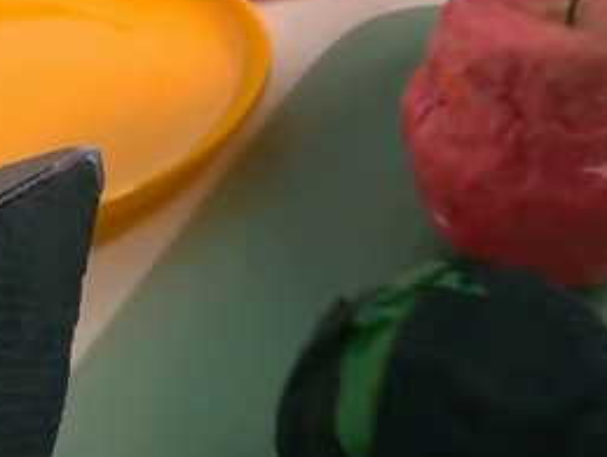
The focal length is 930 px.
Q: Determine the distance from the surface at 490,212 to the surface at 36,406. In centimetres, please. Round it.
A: Around 15cm, point to point.
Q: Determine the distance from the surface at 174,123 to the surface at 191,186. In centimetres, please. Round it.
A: Around 3cm, point to point.
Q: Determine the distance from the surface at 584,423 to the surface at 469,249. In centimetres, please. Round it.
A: Around 9cm, point to point.
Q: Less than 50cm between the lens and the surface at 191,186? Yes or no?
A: yes
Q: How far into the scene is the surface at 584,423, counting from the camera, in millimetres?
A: Roughly 140mm.
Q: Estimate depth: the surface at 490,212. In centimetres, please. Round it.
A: Maybe 22cm.
